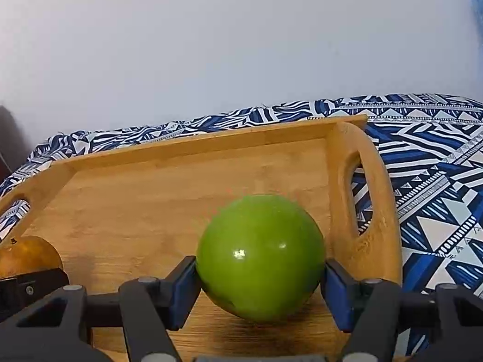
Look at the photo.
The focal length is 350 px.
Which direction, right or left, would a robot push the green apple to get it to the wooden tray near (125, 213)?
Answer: left
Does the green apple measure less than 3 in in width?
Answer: Yes
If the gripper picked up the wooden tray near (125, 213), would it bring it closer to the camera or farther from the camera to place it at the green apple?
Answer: closer
